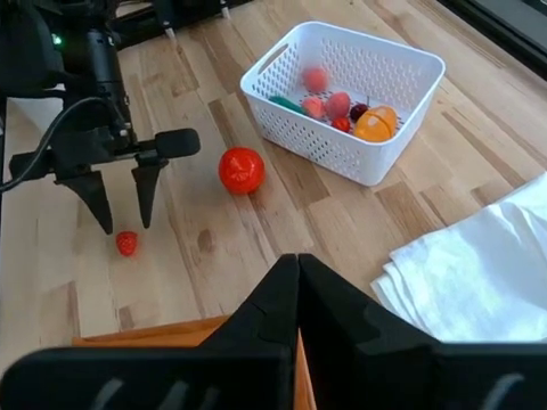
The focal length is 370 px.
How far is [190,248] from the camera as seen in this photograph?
41.9 cm

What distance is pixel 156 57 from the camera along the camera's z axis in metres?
0.631

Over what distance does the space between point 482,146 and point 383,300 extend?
0.229m

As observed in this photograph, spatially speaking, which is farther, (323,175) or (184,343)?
(323,175)

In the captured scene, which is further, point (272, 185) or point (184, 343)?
point (272, 185)

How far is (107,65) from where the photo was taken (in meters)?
0.308

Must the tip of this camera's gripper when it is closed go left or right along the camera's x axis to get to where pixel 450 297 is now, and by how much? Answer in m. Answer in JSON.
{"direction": "right", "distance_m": 0.155}

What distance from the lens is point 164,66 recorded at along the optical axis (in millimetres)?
613

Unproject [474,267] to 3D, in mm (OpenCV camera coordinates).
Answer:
(191, 59, 353)

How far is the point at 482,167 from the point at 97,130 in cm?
40.5

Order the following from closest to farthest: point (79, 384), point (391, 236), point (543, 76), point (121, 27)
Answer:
point (79, 384) < point (391, 236) < point (543, 76) < point (121, 27)

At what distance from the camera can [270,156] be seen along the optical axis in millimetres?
476

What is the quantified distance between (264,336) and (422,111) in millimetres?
387

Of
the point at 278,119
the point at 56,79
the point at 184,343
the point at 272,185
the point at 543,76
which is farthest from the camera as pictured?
the point at 543,76

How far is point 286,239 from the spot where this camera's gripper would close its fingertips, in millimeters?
300

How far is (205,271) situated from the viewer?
40.1cm

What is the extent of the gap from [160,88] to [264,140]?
21.7 centimetres

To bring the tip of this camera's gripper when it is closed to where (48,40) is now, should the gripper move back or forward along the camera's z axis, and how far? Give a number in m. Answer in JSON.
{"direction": "forward", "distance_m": 0.168}

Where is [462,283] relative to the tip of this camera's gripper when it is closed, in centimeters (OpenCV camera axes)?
(16.8, 5.4, 23.8)

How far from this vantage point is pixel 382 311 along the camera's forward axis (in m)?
0.070

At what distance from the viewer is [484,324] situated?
0.325 m

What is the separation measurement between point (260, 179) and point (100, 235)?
0.680 ft

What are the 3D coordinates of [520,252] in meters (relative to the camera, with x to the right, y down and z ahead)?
(0.225, 0.043, 0.340)

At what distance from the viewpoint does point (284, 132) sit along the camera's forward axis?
44.2 cm

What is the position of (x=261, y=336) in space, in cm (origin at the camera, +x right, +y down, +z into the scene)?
(-0.2, 2.1, 6.0)

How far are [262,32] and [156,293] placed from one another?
0.463 m

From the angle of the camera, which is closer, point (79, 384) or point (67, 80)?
point (79, 384)
